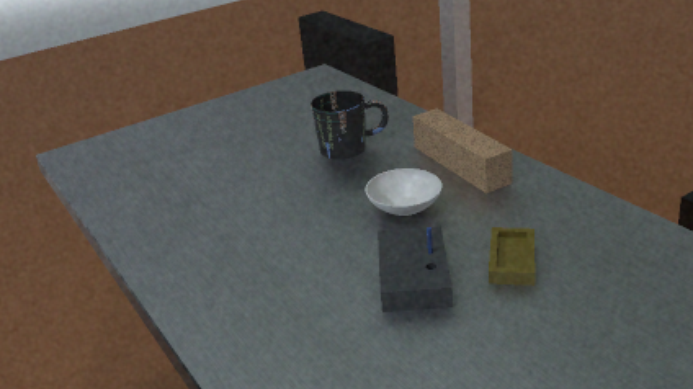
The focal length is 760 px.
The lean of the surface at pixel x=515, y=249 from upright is 90 degrees.
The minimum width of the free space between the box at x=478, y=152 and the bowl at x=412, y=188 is 5.2cm.
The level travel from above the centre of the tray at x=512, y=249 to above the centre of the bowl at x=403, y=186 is 16.8cm.
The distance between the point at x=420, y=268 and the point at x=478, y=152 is 22.0cm.
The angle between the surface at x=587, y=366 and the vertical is 90 degrees.
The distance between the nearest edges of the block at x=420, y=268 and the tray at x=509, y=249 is 4.1cm.
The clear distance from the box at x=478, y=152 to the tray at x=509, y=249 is 10.1cm.
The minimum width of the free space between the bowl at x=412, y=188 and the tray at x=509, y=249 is 8.0cm.
